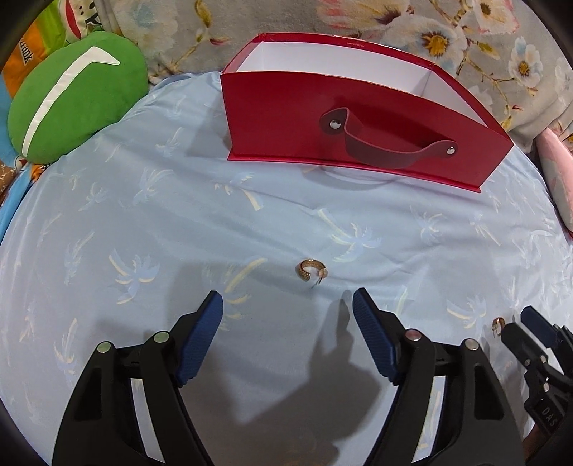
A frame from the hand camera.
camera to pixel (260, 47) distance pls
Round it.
Roughly 26 cm.
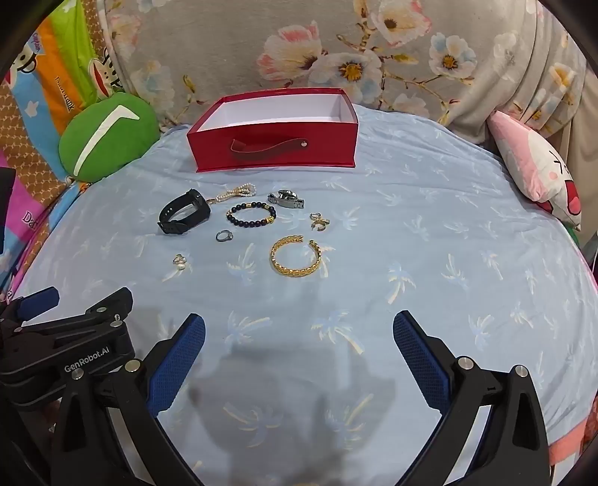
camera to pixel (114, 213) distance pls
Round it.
Roughly 36 cm.
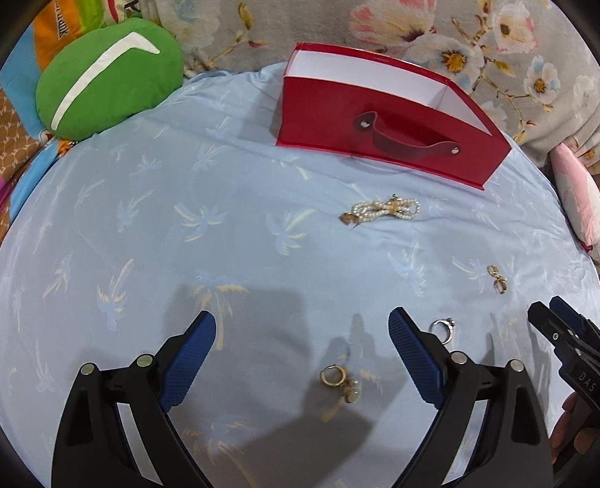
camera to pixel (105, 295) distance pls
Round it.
Roughly 13 cm.
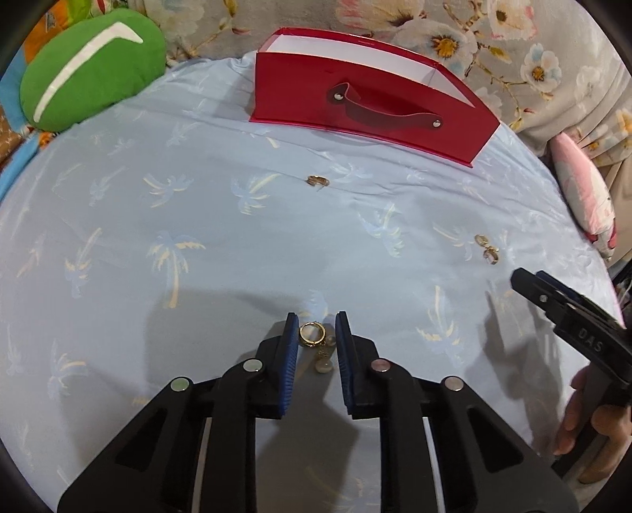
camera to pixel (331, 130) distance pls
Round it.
Roughly 26 cm.
